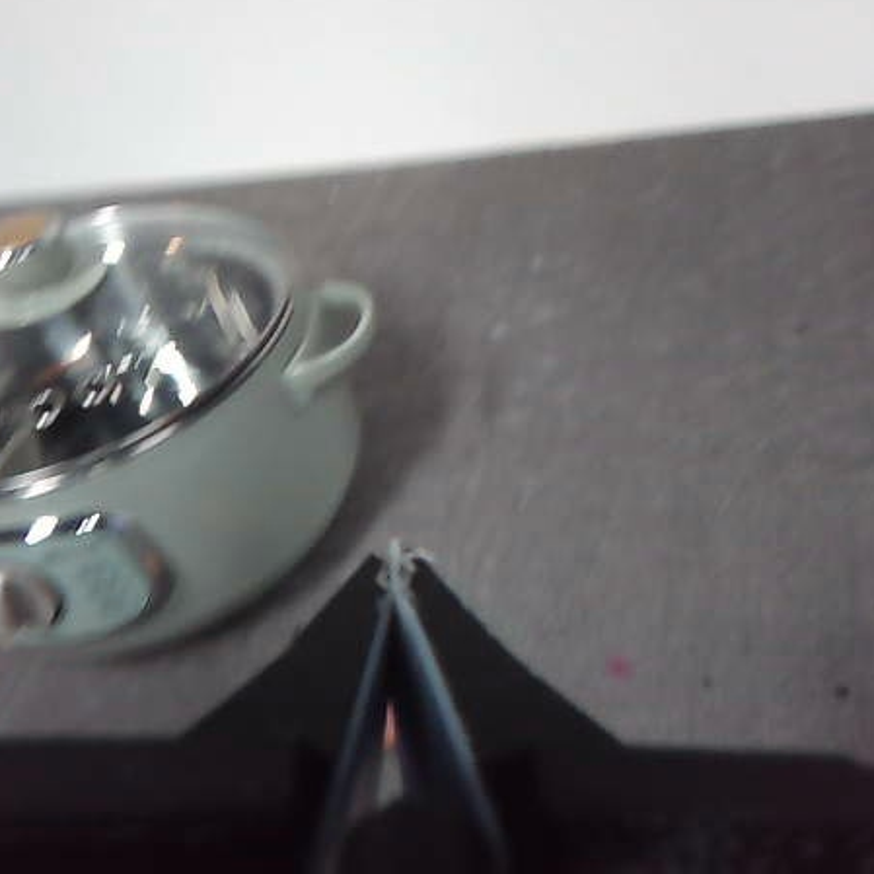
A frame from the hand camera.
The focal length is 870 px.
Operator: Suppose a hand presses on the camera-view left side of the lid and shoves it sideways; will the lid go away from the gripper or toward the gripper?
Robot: toward the gripper
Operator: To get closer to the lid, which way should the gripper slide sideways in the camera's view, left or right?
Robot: left
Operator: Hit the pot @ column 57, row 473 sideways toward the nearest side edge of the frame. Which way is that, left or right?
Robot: left
